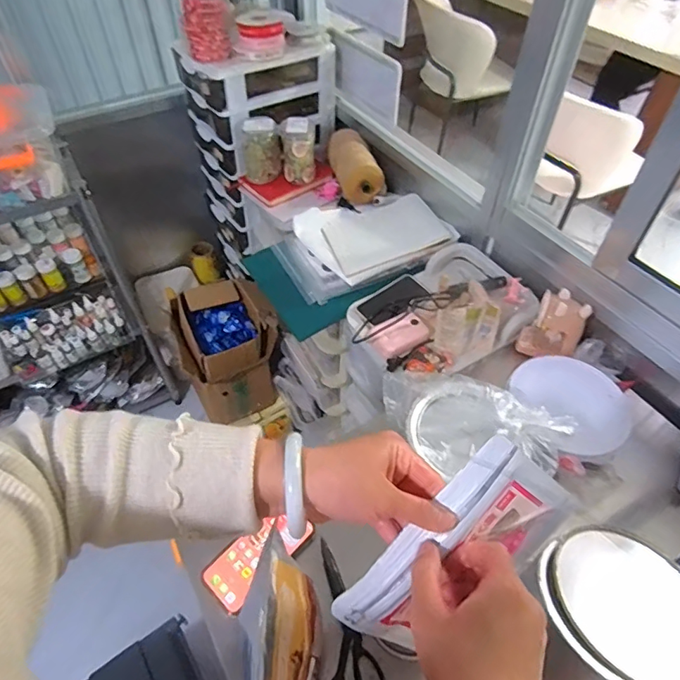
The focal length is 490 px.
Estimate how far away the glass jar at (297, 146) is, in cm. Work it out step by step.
Edges: (296, 116), (301, 185)
True size ≈ 17.5 cm
Size in the image = sqrt((301 - 296)^2 + (185 - 116)^2) = 69 px
Distance = focal length * true size / size in the image = 490 * 17.5 / 69 = 124.3 cm
